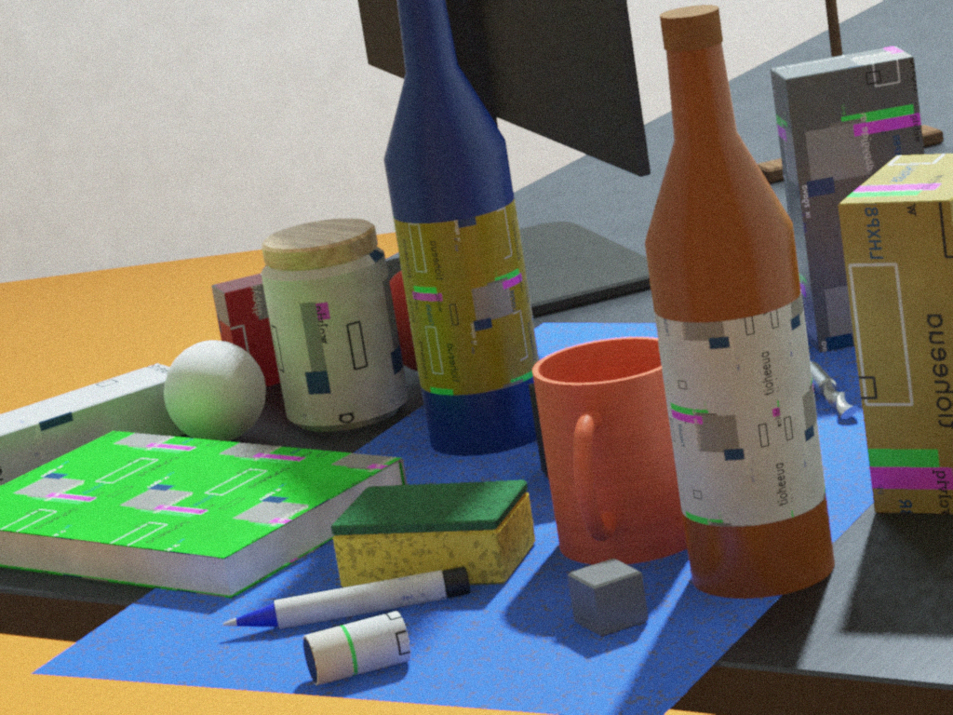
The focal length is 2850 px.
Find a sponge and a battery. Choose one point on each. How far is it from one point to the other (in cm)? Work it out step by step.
Sponge: at (435, 532), depth ≈ 154.7 cm
Battery: at (356, 648), depth ≈ 144.1 cm
Gap in the image plane ≈ 6.5 cm
Depth gap = 154.7 - 144.1 = 10.6 cm
Straight-line distance = √(gap in the image plane² + depth gap²) = √(6.5² + 10.6²) = 12.4 cm
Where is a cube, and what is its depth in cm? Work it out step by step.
Location: (608, 597)
Opposite edges: (571, 603), (644, 592)
Size in pixels = √((644 - 571)² + (603 - 592)²) = 74 px
Actual size ≈ 3.9 cm
Distance = focal length × actual size / size in pixels = 2850 × 3.9 / 74 = 150.2 cm
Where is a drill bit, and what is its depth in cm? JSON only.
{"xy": [831, 392], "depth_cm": 175.0}
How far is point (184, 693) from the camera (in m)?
3.228
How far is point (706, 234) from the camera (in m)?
1.421
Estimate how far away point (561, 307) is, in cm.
205.3
